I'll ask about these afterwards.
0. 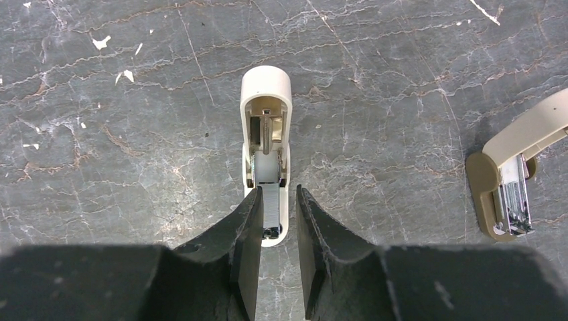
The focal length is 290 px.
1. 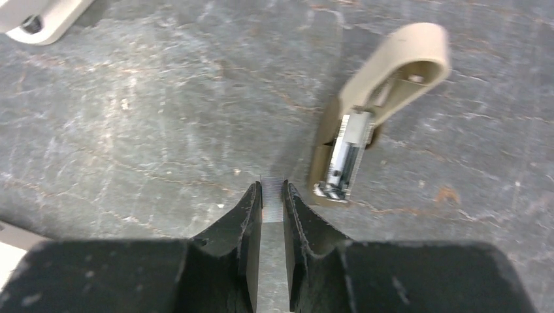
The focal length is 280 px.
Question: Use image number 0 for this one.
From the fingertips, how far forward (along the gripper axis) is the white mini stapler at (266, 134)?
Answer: 2.0 centimeters

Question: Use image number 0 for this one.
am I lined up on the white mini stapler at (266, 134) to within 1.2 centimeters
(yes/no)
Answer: no

